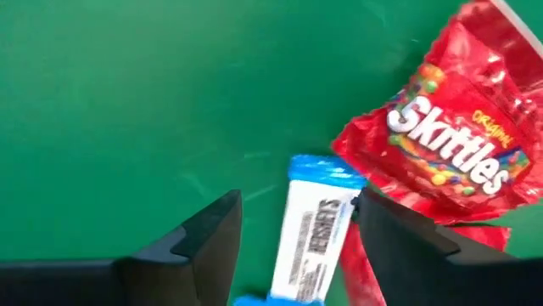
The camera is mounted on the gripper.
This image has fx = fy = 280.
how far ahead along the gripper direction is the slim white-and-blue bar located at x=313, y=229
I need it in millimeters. Approximately 8 mm
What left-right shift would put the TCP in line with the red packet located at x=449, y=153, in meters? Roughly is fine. 0.05 m right
